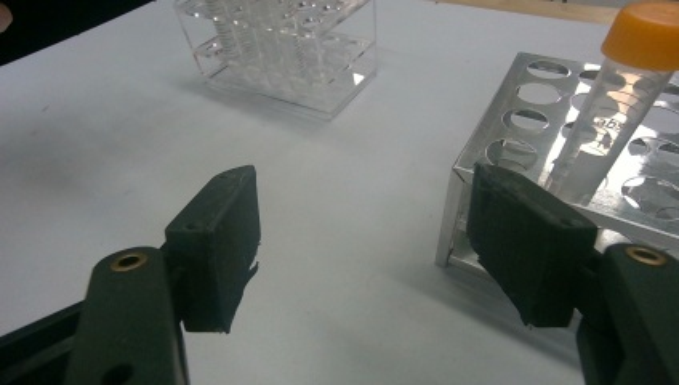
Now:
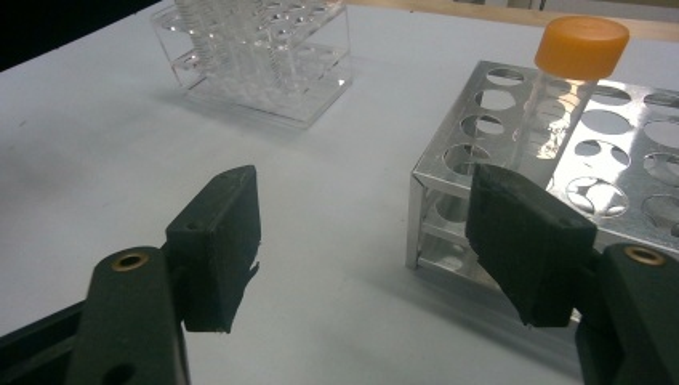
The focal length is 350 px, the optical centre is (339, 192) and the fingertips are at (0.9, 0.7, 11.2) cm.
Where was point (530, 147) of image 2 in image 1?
[583, 144]
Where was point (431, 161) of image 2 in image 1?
[474, 155]
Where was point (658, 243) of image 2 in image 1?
out of view
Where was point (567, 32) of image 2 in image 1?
[644, 17]
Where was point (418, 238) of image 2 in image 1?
[452, 235]
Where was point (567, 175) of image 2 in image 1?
[624, 174]
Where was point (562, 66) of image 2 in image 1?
[635, 55]
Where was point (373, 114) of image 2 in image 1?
[400, 107]
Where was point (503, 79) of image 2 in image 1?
[545, 72]
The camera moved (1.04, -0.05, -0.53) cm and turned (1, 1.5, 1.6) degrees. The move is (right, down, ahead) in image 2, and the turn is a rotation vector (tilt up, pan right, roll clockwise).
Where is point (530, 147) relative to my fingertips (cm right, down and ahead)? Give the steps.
Same point in image 1: (583, 144)
Lens distortion: small
With the camera's turn undone = (583, 144) rotated by (-1, -1.5, -1.6) degrees = (568, 144)
Shift in x = 568 - 530 = 38 px
Pixels from centre = 568 - 339 = 229 px
Depth = (focal length * move right - pixels from centre * move ahead) / shift = (350 * 1.04 - 229 * (-0.53)) / 38 = (364 - (-121.37)) / 38 = 485.37 / 38 = 12.8 cm
Right of the camera = (x - centre x) * depth / focal length = (530 - 339) * 12.8 / 350 = 7.0 cm
Down from the camera = (y - centre y) * depth / focal length = (147 - 192) * 12.8 / 350 = -1.6 cm
From the fingertips = (right, down, depth) - fingertips = (7.0, -1.6, 12.8) - (0.9, 0.7, 11.2) = (6.1, -2.3, 1.6) cm
If I closed now, would that point be between the fingertips? no
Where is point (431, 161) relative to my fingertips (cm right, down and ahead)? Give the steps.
Same point in image 1: (474, 155)
Lens distortion: small
With the camera's turn undone = (474, 155) rotated by (-1, -1.5, -1.6) degrees = (462, 158)
Shift in x = 462 - 431 = 31 px
Pixels from centre = 462 - 339 = 123 px
Depth = (focal length * move right - pixels from centre * move ahead) / shift = (350 * 1.04 - 123 * (-0.53)) / 31 = (364 - (-65.19)) / 31 = 429.19 / 31 = 13.8 cm
Right of the camera = (x - centre x) * depth / focal length = (431 - 339) * 13.8 / 350 = 3.6 cm
Down from the camera = (y - centre y) * depth / focal length = (161 - 192) * 13.8 / 350 = -1.2 cm
From the fingertips = (right, down, depth) - fingertips = (3.6, -1.2, 13.8) - (0.9, 0.7, 11.2) = (2.7, -1.9, 2.6) cm
If I closed now, would that point be between the fingertips? no
